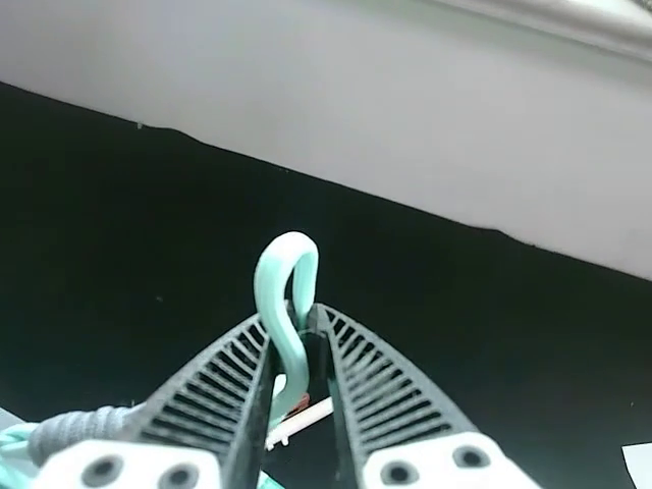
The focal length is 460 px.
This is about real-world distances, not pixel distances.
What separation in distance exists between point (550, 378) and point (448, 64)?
0.314 meters

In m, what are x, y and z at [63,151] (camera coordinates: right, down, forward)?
(-0.326, -0.110, 0.590)

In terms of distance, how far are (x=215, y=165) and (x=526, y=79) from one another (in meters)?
0.377

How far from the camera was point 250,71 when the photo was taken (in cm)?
44.8

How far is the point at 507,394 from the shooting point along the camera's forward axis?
441 mm

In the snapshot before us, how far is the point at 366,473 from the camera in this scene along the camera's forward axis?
0.078 metres

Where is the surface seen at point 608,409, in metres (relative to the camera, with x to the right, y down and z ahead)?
(0.274, 0.163, 0.441)

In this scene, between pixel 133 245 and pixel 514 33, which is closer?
pixel 514 33

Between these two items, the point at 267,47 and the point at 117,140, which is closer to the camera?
the point at 267,47

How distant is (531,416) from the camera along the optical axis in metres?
0.430

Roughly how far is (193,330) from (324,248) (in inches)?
6.76

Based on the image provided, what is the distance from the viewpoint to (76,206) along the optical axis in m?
0.540

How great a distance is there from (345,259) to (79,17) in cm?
36.6

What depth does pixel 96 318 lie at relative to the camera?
1.487 ft

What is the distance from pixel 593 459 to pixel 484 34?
1.242 ft

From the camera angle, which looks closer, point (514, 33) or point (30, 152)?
point (514, 33)

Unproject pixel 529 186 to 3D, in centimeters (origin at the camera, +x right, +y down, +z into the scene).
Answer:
(21.8, -5.3, 48.6)

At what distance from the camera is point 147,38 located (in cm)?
45.4

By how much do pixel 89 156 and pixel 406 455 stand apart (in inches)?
24.22

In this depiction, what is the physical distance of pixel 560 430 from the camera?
0.424 metres

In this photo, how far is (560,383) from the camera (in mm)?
454
